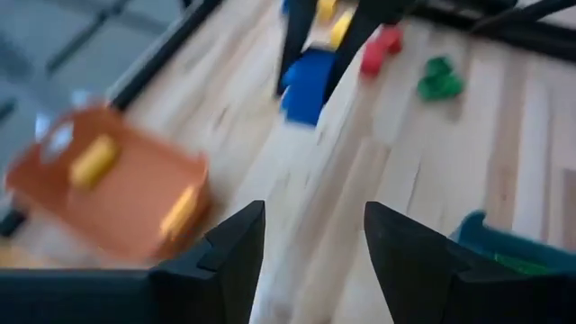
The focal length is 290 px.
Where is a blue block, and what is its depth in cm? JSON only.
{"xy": [304, 79], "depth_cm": 16.7}
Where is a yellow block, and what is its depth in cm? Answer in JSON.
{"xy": [93, 163], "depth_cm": 38.3}
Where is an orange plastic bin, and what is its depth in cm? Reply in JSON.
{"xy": [114, 214], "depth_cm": 37.8}
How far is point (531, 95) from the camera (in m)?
0.481
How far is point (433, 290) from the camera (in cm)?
6.6
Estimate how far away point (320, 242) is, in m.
0.366
